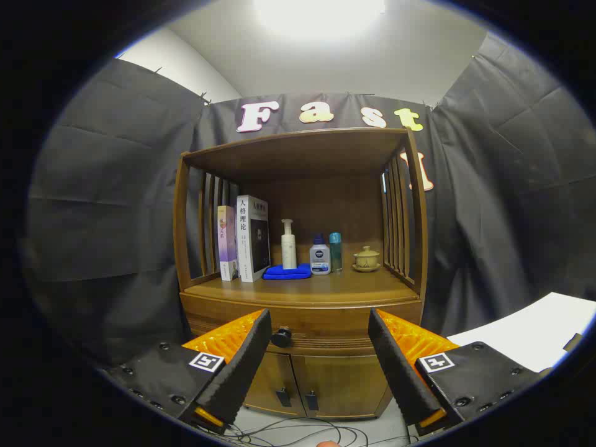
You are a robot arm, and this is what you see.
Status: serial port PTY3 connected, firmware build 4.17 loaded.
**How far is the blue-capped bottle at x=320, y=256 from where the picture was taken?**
approximately 59.0 cm

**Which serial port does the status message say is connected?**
PTY3

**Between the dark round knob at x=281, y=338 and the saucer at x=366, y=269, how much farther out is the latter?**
approximately 24.4 cm

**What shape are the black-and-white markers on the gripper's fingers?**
Square

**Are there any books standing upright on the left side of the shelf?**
Yes, there are

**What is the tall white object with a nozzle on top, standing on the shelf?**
It is a white pump bottle.

